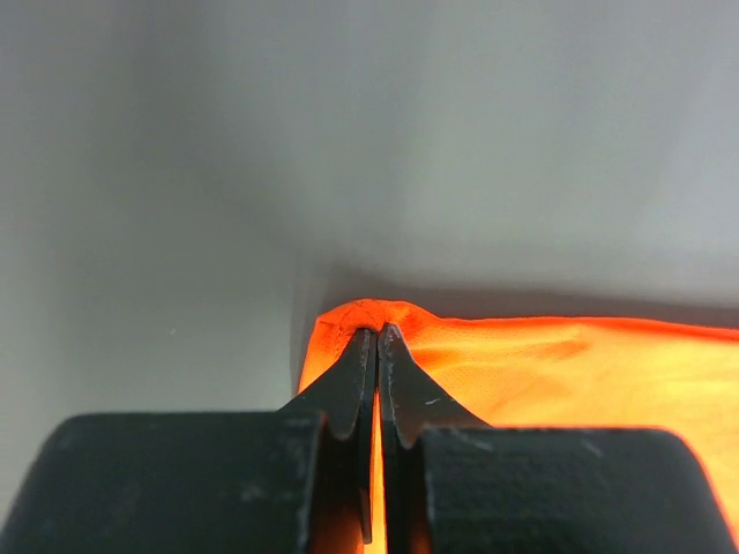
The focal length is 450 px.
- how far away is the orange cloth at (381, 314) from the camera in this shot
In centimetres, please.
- 15.7 cm
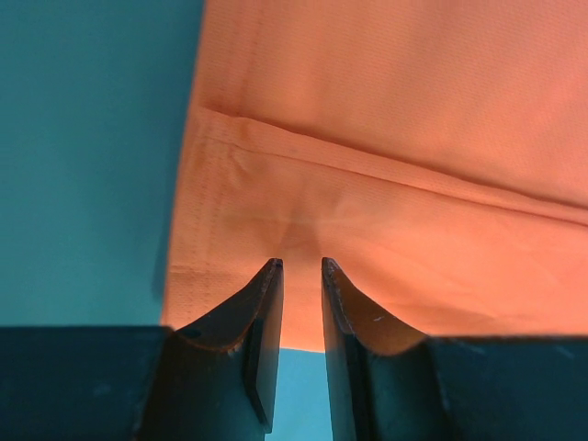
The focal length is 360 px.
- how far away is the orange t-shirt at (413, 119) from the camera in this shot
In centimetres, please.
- 13.4 cm
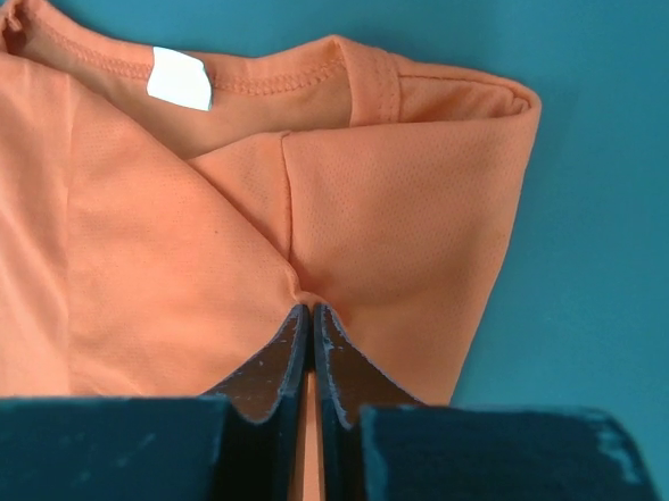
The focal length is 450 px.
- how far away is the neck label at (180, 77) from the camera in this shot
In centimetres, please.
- 15.4 cm
